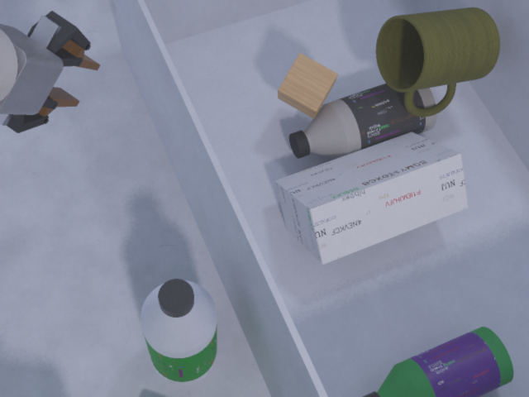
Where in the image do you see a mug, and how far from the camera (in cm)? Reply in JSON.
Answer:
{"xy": [446, 52], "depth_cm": 77.7}

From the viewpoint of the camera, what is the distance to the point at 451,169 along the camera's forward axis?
0.773m

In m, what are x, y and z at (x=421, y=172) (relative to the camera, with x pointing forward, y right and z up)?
(0.761, 0.161, 0.027)

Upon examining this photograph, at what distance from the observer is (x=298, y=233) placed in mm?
800

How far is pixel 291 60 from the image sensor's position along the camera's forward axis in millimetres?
955

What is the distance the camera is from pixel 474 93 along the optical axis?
0.947 metres

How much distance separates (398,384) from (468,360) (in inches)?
2.84

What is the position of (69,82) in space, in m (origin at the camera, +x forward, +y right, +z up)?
(0.924, -0.241, 0.144)

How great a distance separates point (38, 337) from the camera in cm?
77.5

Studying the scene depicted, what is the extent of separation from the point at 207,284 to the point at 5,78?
0.381 m

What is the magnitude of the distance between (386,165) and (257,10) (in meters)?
0.315

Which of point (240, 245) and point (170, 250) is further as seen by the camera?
point (170, 250)

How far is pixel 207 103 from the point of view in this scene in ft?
3.009

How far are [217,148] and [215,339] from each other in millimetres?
267

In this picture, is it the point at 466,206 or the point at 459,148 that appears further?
the point at 459,148

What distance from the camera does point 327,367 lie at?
0.774 m

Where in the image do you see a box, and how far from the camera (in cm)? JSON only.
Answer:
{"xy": [372, 195], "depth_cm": 75.0}

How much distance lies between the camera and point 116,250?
0.825 m

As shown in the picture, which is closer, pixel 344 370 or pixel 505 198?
pixel 344 370
